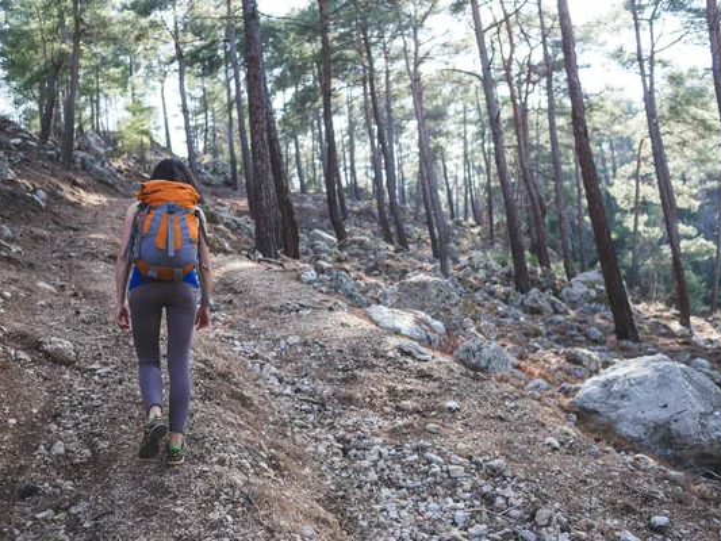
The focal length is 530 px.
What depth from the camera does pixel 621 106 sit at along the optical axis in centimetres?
2205

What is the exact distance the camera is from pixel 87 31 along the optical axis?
16042 millimetres

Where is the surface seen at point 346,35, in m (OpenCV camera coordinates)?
(-0.43, -7.50, 16.89)

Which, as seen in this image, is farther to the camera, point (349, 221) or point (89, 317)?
point (349, 221)

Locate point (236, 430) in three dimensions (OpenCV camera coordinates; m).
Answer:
(-0.84, 1.09, 3.59)

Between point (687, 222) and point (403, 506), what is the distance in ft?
165

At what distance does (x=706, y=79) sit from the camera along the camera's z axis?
16.8 meters

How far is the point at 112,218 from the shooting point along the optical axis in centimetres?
1194

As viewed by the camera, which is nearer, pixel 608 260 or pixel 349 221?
pixel 608 260

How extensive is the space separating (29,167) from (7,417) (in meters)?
11.8

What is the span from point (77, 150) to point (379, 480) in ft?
61.7

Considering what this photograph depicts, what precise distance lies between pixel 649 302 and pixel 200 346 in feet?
74.7

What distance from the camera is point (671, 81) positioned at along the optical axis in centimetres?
1621

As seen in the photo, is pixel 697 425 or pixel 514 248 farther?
pixel 514 248

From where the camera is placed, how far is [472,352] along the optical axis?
614 cm

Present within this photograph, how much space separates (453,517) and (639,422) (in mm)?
2420

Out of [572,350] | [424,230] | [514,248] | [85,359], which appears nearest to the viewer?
[85,359]

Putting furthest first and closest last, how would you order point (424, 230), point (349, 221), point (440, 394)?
point (424, 230) > point (349, 221) > point (440, 394)

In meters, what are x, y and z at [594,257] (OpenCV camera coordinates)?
(15.73, -0.87, 35.51)

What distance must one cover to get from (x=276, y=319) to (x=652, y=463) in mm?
4186

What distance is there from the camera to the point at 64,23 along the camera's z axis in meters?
16.1

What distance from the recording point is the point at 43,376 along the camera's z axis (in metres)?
3.75

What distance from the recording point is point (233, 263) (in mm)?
9480
